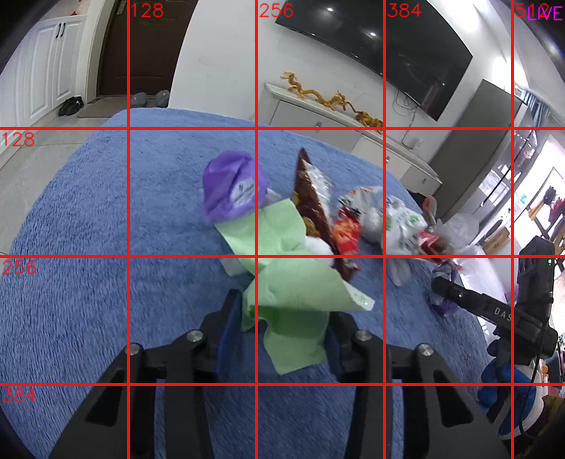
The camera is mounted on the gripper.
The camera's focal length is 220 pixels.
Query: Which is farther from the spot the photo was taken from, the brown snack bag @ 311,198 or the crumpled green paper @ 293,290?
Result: the brown snack bag
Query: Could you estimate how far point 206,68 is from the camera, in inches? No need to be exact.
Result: Maybe 39 in.
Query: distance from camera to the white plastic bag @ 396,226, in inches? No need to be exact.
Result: 7 in from the camera.
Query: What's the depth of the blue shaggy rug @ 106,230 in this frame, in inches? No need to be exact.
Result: Its depth is about 5 in.
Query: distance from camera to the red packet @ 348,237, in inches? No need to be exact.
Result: I'd estimate 7 in.
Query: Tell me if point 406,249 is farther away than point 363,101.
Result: nope
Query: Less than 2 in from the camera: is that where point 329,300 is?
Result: nope
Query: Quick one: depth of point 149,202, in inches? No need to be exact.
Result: It's roughly 7 in from the lens.
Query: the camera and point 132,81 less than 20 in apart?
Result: nope
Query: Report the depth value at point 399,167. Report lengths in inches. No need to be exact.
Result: Around 59 in.
